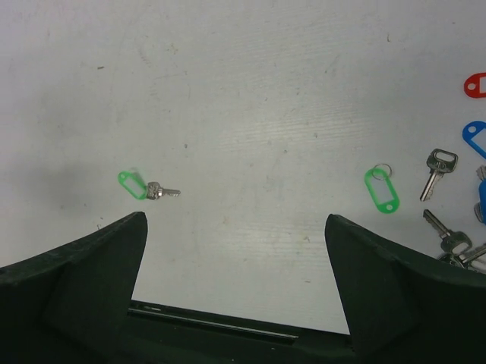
If a reach ended at the green tag located at (383, 195) instead of the bare silver key located at (156, 191), which way must the arm go to fix it, right or left? Return JSON.
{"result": "left"}
In a left-right flipped copy of this picture, which side would the bare silver key located at (156, 191) be on relative to the green tag located at (383, 195), right or left? Return JSON.
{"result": "right"}
